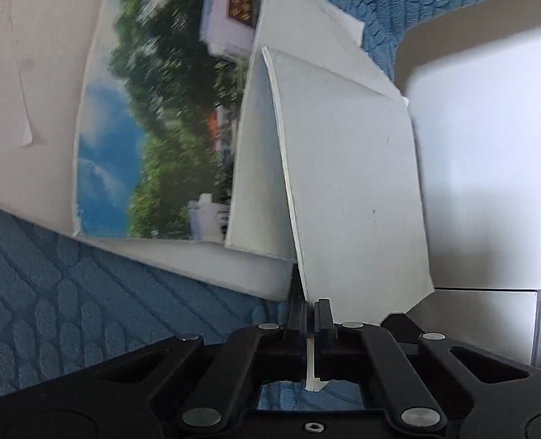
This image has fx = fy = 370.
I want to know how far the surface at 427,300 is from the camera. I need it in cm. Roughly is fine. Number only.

37

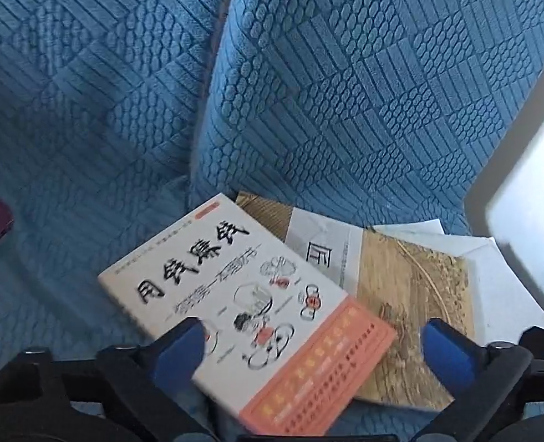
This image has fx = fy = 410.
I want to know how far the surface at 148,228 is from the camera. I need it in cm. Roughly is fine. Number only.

37

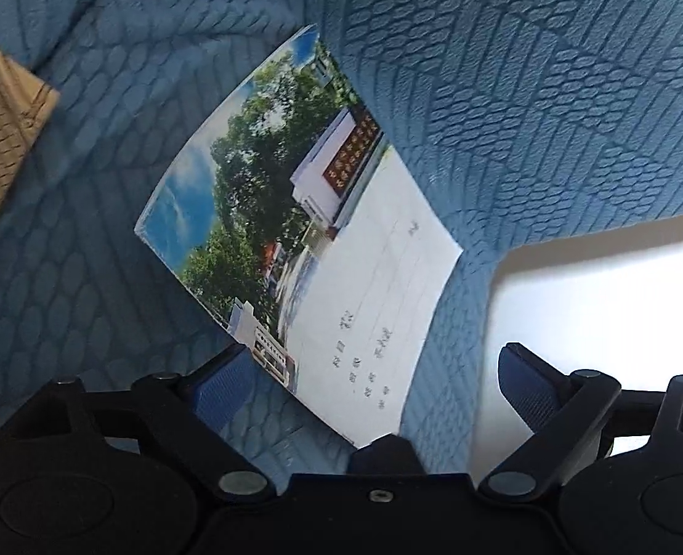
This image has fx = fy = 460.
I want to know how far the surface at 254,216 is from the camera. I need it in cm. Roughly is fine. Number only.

20

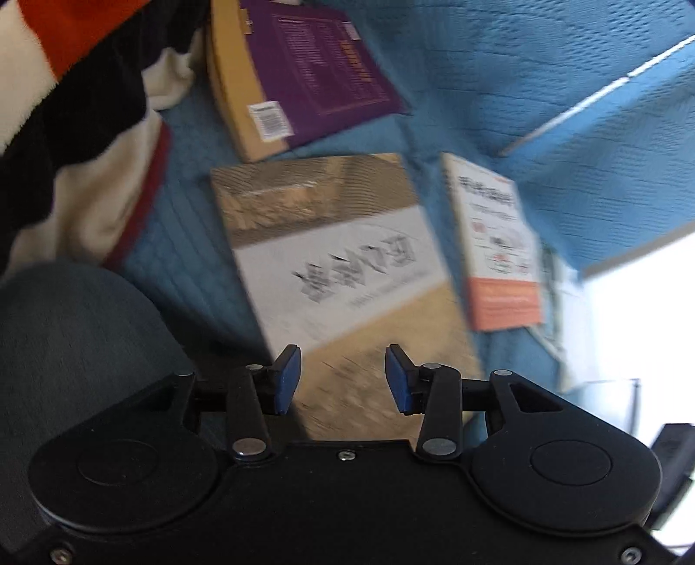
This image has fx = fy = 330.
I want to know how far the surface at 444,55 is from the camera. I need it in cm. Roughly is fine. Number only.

35

